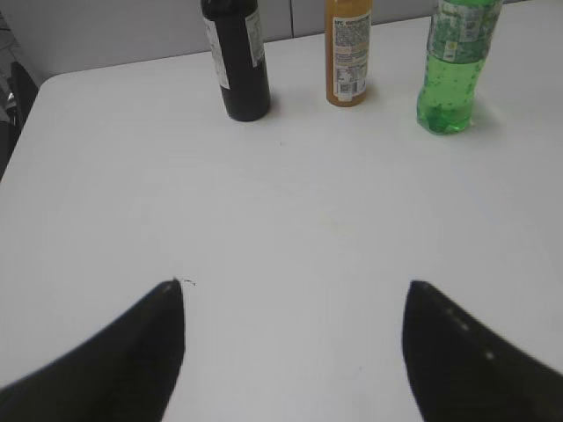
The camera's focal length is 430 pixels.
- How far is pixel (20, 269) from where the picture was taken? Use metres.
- Around 0.427 metres.
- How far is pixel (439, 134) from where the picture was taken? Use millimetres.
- Maybe 498 millimetres.
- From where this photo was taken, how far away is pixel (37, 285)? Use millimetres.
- Pixel (37, 285) sits about 414 millimetres away.
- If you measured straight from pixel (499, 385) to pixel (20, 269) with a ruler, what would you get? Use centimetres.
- That's roughly 46.3 centimetres.
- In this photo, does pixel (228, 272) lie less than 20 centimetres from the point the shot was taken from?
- no
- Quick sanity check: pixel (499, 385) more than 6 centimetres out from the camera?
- yes
